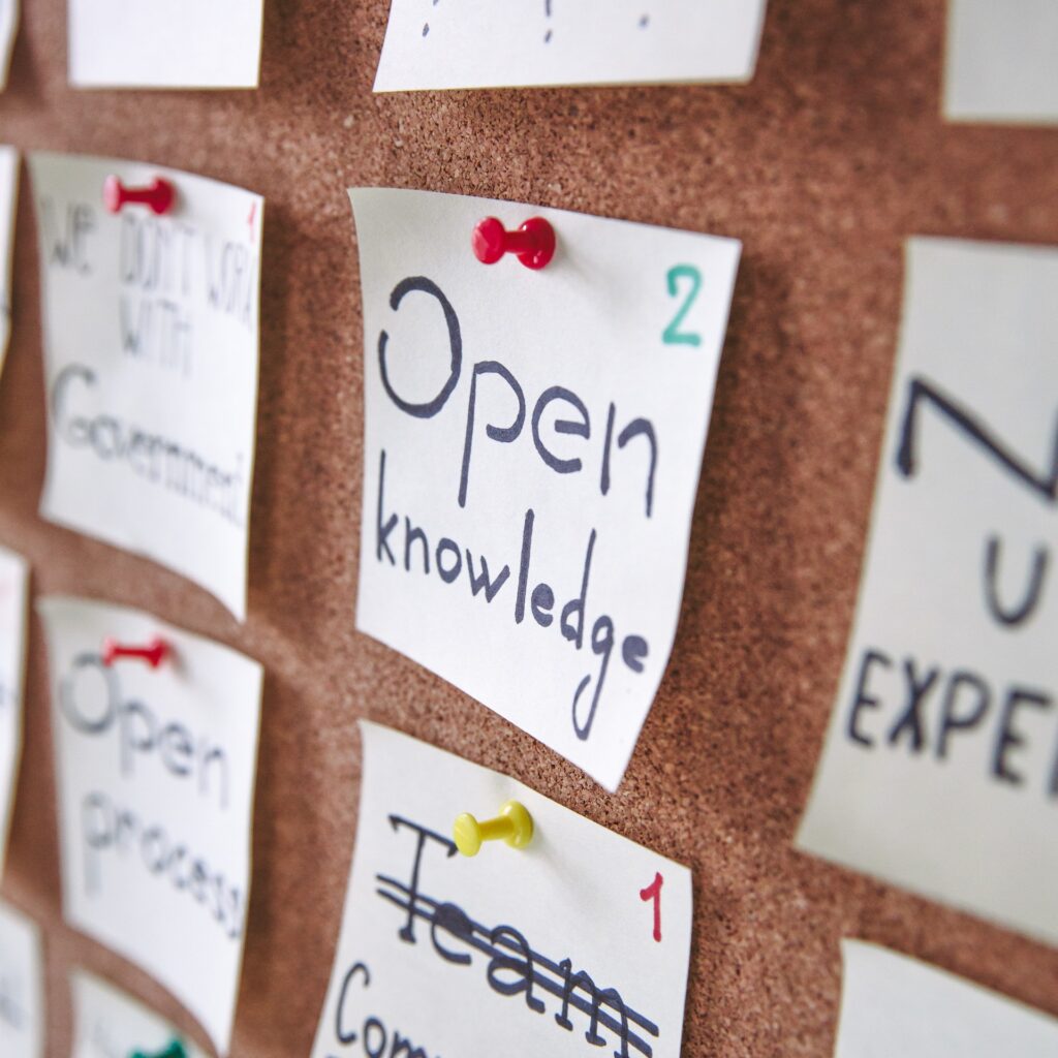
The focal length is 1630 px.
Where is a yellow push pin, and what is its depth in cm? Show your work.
Location: (494, 830)
Edges: (454, 837), (531, 821)
Span in pixels = √((531 − 454)² + (837 − 821)²) = 79 px
True span ≈ 1.2 cm
Distance from the camera = focal length × true span / span in pixels = 1630 × 1.2 / 79 = 24.8 cm
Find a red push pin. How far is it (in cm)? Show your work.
Location: (515, 243)
Edges: (471, 239), (554, 244)
Span in pixels = √((554 − 471)² + (244 − 239)²) = 83 px
True span ≈ 1.2 cm
Distance from the camera = focal length × true span / span in pixels = 1630 × 1.2 / 83 = 23.6 cm
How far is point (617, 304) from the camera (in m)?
0.231
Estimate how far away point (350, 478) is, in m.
0.280
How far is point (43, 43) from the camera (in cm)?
33.0
